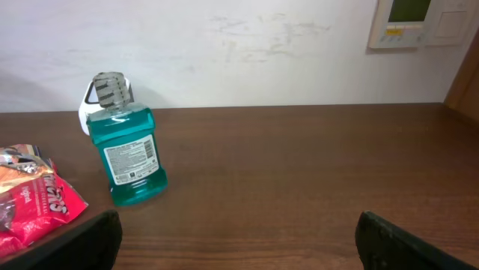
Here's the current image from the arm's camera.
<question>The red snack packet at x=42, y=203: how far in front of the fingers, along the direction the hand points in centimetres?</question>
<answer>15.9 centimetres</answer>
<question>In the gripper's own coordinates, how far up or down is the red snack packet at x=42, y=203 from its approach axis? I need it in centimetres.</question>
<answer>12.8 centimetres down</answer>
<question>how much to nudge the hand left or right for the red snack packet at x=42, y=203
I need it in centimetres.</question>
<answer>24.0 centimetres to the left</answer>
